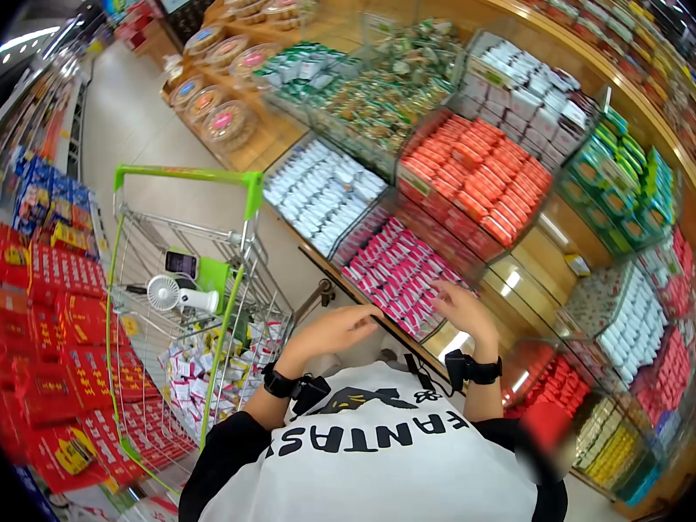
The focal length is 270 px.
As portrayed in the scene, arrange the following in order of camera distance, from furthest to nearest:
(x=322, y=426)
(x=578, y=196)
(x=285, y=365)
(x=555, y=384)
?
(x=555, y=384) → (x=578, y=196) → (x=285, y=365) → (x=322, y=426)

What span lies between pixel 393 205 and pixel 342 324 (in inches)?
18.98

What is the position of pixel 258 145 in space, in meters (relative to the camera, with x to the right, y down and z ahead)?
(-0.370, -0.466, 0.974)

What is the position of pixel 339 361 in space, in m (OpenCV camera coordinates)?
(-0.048, 0.515, 1.304)

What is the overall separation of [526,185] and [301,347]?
51.5 cm

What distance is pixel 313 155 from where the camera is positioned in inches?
28.09

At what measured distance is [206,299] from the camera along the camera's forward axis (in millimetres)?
634

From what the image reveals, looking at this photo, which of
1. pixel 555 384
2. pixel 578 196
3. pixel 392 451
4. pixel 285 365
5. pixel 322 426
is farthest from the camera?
pixel 555 384

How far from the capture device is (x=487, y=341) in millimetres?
351

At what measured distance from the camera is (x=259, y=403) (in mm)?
330

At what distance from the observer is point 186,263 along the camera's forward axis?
68.7 centimetres

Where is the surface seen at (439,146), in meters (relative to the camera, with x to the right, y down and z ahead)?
(0.202, -0.253, 0.530)

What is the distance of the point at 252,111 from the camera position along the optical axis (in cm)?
92.9

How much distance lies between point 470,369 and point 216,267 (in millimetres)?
661

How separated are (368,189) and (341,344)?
15.44 inches

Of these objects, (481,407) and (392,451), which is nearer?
(392,451)

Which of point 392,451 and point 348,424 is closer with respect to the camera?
point 392,451

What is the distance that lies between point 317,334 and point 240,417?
0.18 meters

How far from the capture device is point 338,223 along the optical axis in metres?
0.67

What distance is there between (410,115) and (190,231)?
0.59m

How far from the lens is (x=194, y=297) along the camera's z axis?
0.61 m

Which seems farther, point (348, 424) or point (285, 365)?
point (285, 365)

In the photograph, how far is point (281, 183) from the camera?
70.4 cm
